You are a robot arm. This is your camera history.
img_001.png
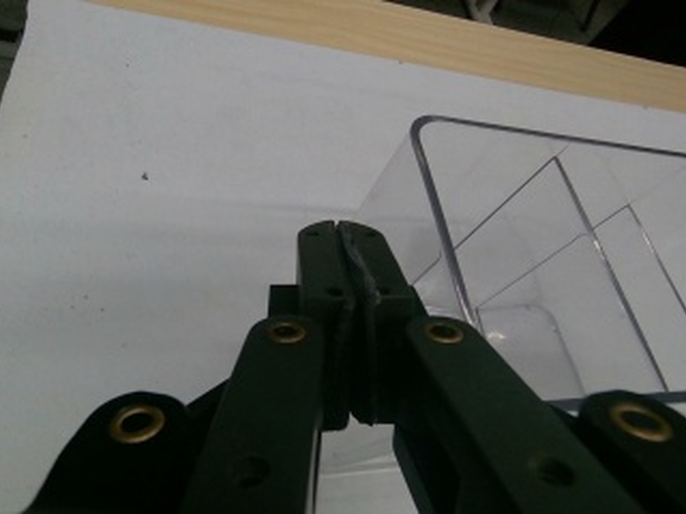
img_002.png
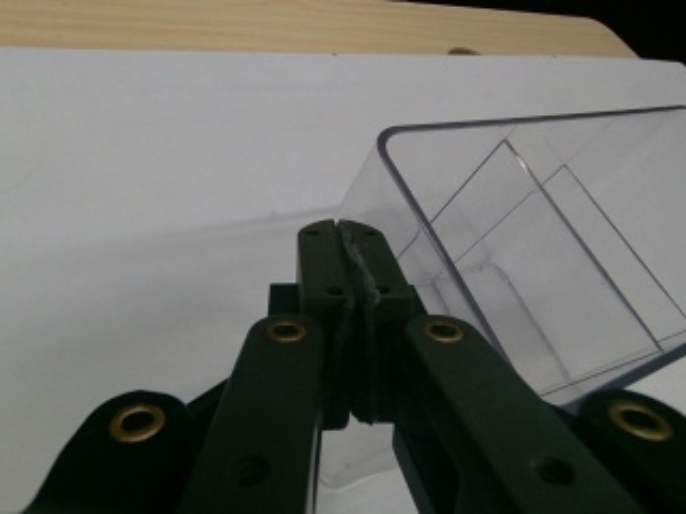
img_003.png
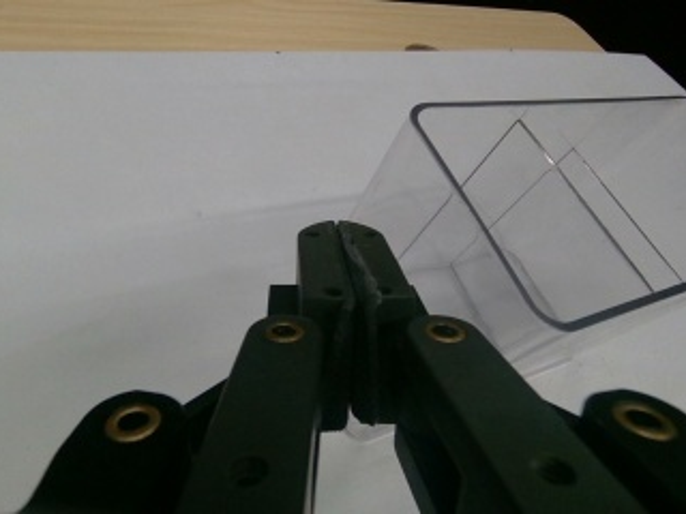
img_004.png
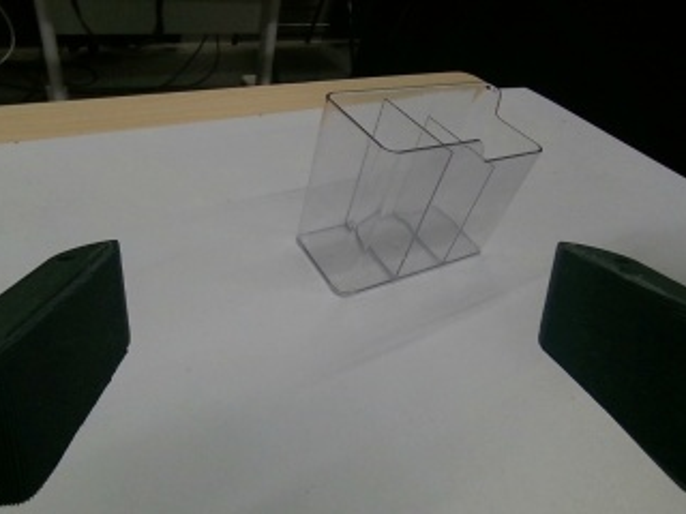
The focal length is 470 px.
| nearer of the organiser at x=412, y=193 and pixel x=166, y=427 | Pixel x=166, y=427 |
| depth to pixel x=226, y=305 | 0.256 m |
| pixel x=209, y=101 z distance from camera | 0.463 m |
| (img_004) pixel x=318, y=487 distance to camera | 0.198 m |
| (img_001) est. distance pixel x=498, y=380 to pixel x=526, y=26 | 1.990 m |
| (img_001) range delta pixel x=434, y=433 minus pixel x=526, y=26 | -1.675 m |
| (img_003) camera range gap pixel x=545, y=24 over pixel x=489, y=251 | 0.389 m |
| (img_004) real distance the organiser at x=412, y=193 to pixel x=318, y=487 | 0.146 m |
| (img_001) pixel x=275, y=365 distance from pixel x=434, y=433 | 0.025 m |
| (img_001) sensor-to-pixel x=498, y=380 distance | 0.066 m |
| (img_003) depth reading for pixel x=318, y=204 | 0.222 m |
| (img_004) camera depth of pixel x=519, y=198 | 0.417 m |
